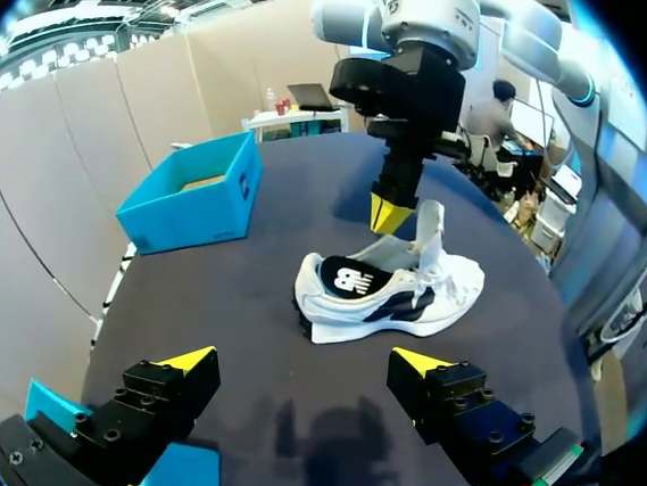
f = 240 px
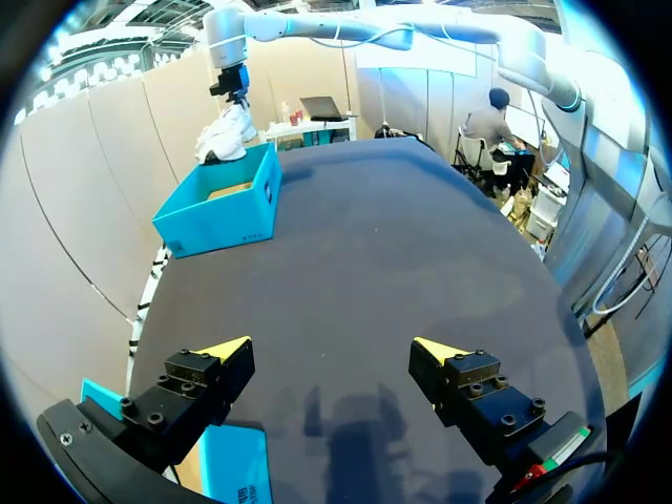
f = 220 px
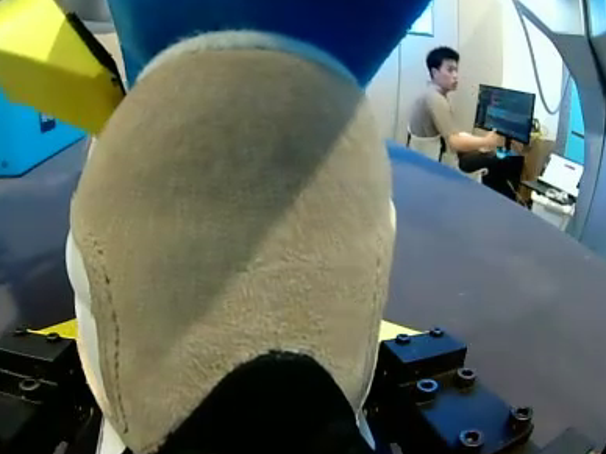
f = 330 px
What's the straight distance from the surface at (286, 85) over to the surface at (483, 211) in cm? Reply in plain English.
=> Somewhere around 36.6 cm.
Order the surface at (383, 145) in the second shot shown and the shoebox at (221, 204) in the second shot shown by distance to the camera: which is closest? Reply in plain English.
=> The shoebox at (221, 204) in the second shot shown is the nearer one.
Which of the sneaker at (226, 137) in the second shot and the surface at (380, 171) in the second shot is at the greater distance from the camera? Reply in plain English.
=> Probably the surface at (380, 171) in the second shot.
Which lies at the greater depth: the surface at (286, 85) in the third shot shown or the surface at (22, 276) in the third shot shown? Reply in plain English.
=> That's the surface at (22, 276) in the third shot shown.
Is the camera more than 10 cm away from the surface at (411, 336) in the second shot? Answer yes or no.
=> Yes
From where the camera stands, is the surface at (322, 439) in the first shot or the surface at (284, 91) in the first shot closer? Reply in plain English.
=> The nearer one is the surface at (322, 439) in the first shot.
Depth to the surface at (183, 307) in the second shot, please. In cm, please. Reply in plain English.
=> Close to 39.7 cm.
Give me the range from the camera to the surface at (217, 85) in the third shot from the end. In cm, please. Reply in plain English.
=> Depth: 198.4 cm.
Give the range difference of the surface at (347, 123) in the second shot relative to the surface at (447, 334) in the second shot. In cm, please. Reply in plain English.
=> 125.6 cm farther.
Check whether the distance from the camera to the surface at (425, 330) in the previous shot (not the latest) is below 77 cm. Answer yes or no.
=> Yes
